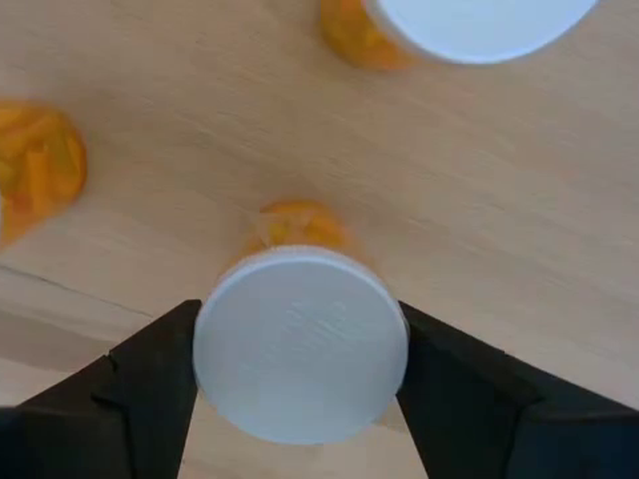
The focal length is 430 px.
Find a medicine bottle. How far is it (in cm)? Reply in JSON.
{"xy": [298, 342], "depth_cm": 8.8}
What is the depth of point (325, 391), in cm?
9.1
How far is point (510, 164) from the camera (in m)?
0.147
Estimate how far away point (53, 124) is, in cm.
13.6
